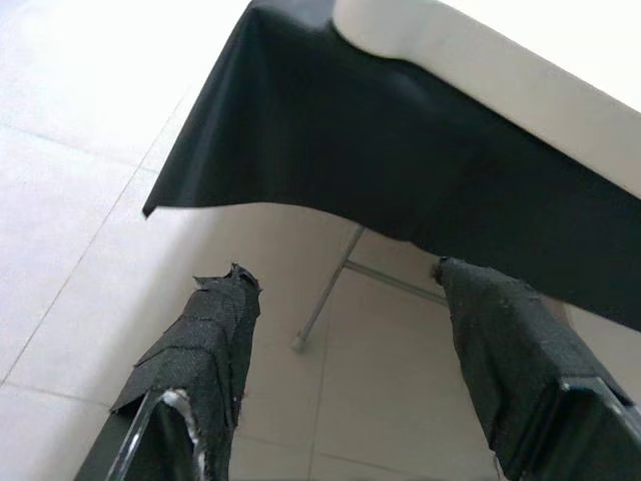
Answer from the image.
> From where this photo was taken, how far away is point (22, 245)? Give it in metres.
0.814
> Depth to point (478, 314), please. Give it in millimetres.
83
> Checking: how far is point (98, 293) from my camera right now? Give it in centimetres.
80.9
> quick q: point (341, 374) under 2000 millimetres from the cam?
yes
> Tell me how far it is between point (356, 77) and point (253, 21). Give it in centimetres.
6.0
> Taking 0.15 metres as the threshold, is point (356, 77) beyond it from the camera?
yes
